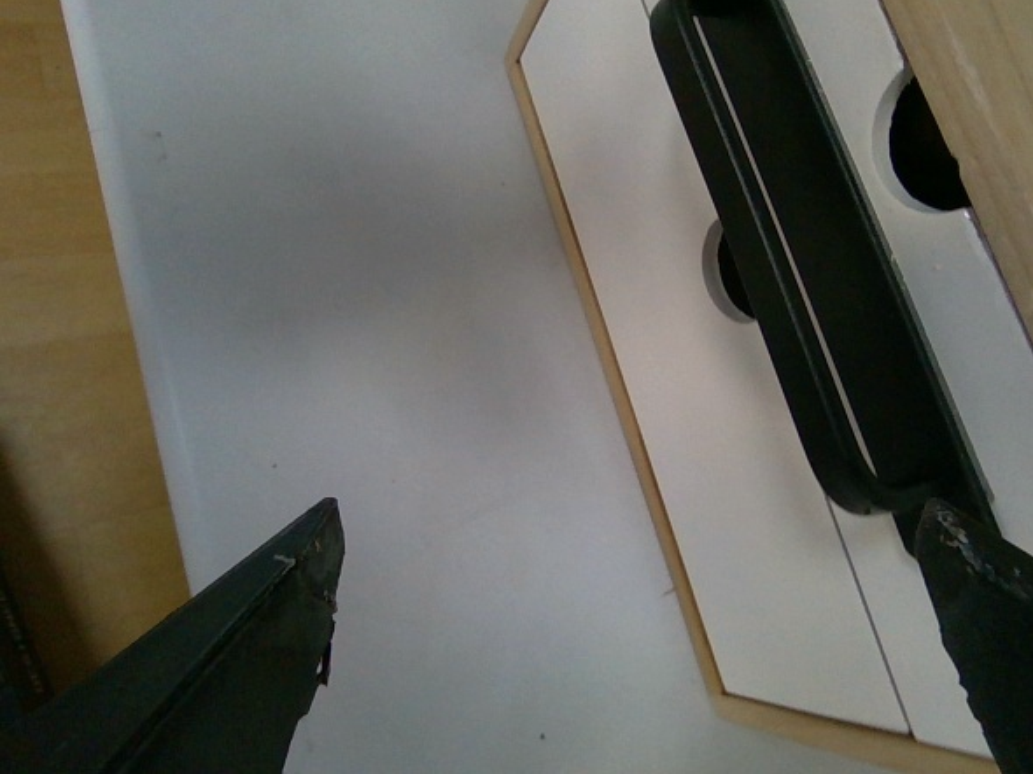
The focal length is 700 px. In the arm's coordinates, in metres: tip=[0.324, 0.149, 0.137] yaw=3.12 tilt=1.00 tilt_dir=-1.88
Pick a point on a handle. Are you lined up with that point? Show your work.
Handle: pixel (788, 267)
Spot straight below the gripper: (361, 606)
Gap right in the image ~ 0.070 m
Gap up in the image ~ 0.079 m
Image right, in the arm's axes = (cos(yaw), sin(yaw)) = (cos(3.12), sin(3.12)) = (-1.000, 0.022)
Image up, in the arm's axes = (-sin(yaw), cos(yaw)) = (-0.022, -1.000)
Move = gap right * image right + gap up * image up = 0.070 * (-1.000, 0.022) + 0.079 * (-0.022, -1.000) = (-0.072, -0.077) m
Goal = tip + move = (0.324, 0.149) + (-0.072, -0.077) = (0.252, 0.072) m
Length of the move = sqrt((-0.072)**2 + (-0.077)**2) = 0.105 m
Lined up (within 0.02 m)? 0.105 >= 0.02, so no
